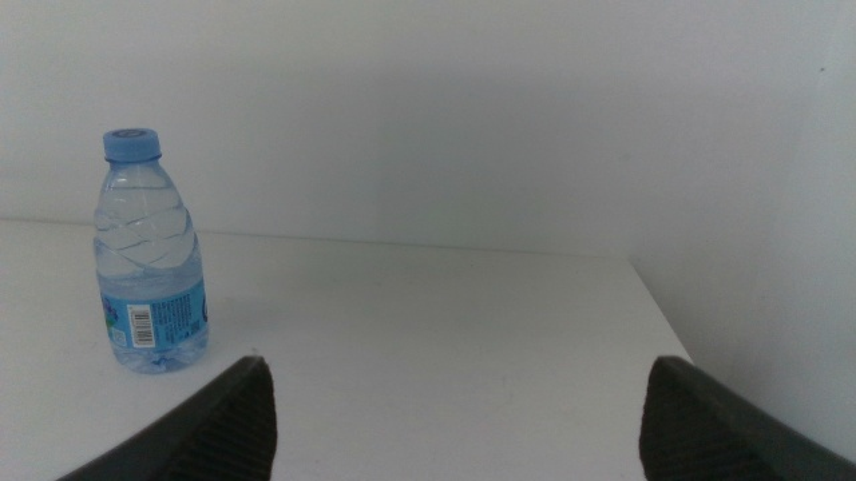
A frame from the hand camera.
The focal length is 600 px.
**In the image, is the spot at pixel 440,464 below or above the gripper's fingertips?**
Below

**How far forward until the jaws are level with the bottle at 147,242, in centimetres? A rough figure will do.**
About 26cm

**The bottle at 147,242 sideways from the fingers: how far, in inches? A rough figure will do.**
7in to the left

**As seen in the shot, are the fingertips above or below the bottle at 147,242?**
Below

